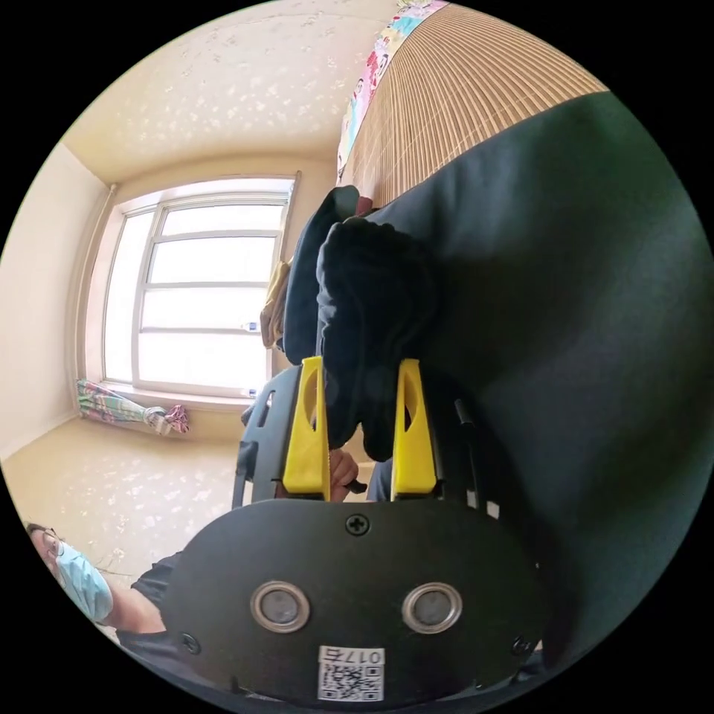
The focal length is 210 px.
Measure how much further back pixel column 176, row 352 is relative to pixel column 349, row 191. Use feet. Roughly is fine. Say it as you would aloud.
Four feet.
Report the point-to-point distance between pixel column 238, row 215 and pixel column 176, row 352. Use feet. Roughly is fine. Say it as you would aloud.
Five feet.
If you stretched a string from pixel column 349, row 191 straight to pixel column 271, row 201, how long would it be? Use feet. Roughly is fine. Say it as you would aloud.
Six feet.
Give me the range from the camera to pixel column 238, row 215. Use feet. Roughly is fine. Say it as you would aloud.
Five feet.
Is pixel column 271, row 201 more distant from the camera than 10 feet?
No.
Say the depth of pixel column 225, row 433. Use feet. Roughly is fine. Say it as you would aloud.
Five feet.
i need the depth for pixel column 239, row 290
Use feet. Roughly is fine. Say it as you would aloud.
Five feet.
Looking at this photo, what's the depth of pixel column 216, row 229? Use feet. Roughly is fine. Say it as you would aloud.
Five feet.
